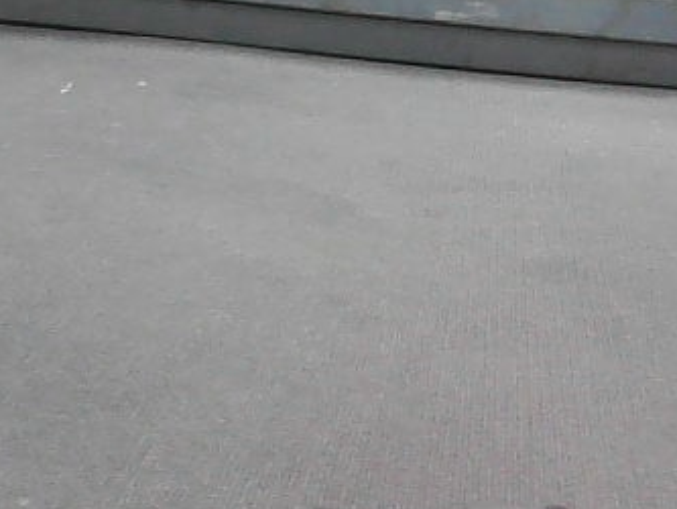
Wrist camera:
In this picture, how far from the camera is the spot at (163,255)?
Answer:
It's about 551 millimeters away.
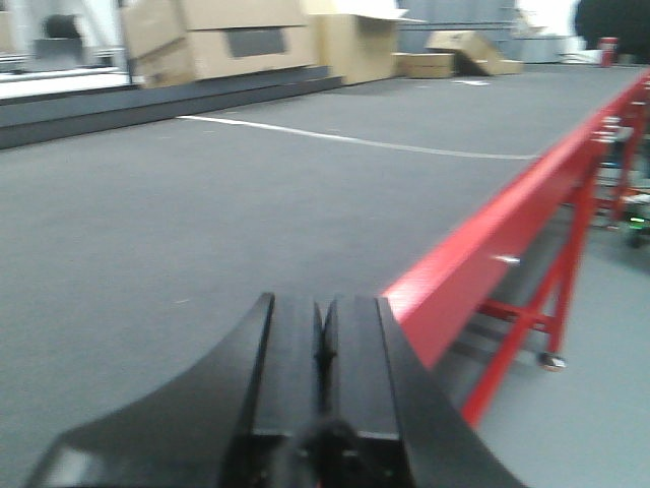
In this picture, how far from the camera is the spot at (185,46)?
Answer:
It's about 1492 millimeters away.
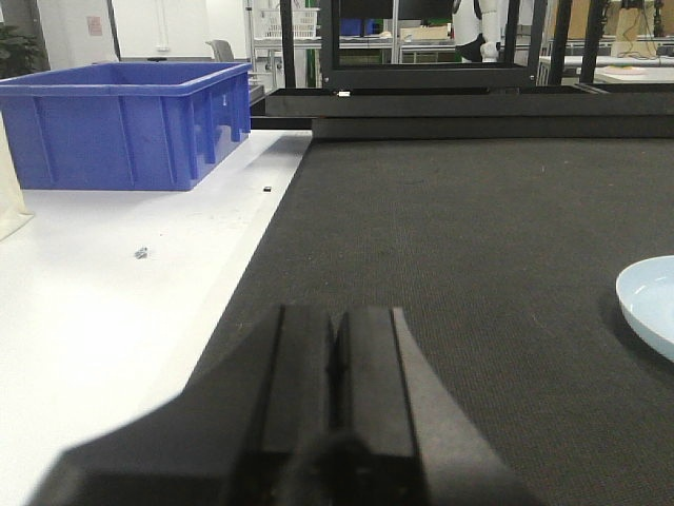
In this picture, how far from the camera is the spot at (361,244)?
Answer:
It's about 570 millimeters away.
